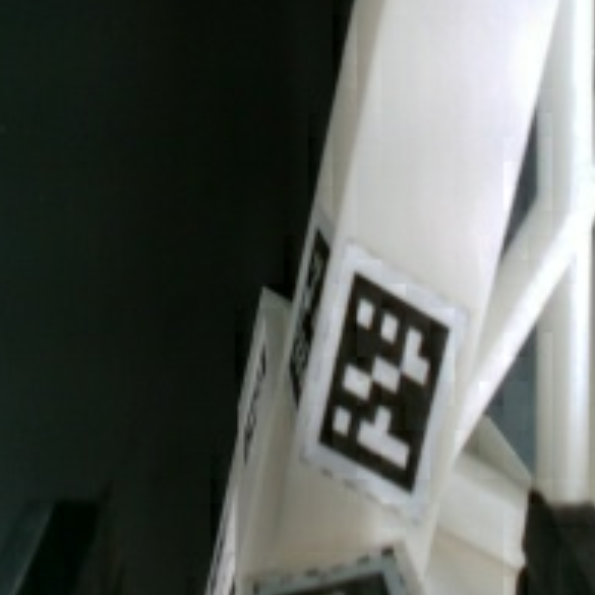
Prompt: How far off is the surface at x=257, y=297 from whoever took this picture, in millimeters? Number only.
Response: 190

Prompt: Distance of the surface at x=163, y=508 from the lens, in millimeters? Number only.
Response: 197

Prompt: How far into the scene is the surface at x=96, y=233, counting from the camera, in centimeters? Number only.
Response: 18.0

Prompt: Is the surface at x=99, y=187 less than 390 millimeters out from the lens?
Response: Yes

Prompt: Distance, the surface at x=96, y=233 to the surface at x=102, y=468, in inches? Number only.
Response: 2.1

